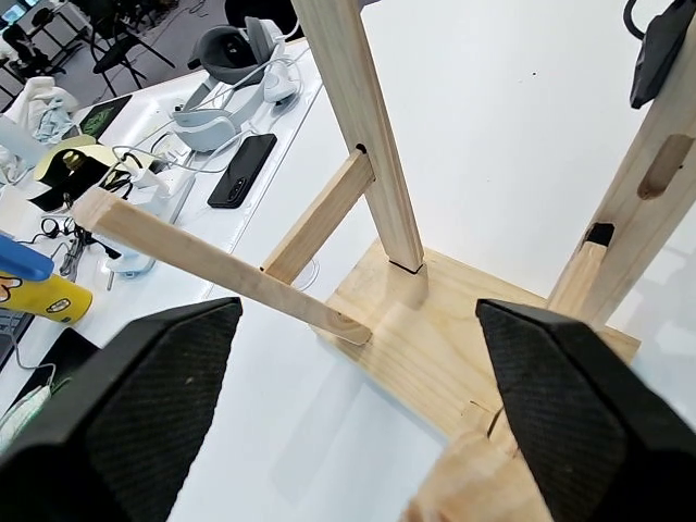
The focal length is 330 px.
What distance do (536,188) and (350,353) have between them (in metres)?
0.251

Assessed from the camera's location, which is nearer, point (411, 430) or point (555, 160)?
point (411, 430)

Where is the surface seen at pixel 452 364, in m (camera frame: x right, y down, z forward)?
(0.073, 0.059, 0.245)

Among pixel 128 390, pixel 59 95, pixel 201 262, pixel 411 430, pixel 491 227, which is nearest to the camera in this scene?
pixel 128 390

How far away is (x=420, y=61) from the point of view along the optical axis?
0.517 meters

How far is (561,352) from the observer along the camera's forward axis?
0.061 m

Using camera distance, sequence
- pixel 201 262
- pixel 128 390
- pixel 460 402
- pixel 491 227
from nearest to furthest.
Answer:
pixel 128 390 → pixel 201 262 → pixel 460 402 → pixel 491 227

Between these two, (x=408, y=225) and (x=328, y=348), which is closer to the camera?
(x=408, y=225)

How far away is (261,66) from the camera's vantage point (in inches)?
26.07

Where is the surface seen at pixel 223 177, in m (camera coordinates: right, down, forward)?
(-0.234, -0.192, 0.586)

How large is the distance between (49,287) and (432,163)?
0.613 metres

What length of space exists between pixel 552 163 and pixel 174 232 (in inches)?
14.15

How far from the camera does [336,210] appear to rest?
0.212m

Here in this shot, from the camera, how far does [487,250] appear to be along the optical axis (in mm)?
325

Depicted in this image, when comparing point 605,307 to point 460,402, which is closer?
point 605,307

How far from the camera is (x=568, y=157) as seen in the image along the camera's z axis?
0.339 metres

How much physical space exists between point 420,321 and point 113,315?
0.520 meters

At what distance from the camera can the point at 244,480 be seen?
1.034ft

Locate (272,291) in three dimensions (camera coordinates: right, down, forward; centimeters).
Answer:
(-5.0, 0.4, 20.0)

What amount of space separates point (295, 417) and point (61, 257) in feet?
2.330

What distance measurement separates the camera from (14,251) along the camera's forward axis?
1.495 ft

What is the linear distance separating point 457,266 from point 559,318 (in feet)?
0.701

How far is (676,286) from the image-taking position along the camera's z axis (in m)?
0.250
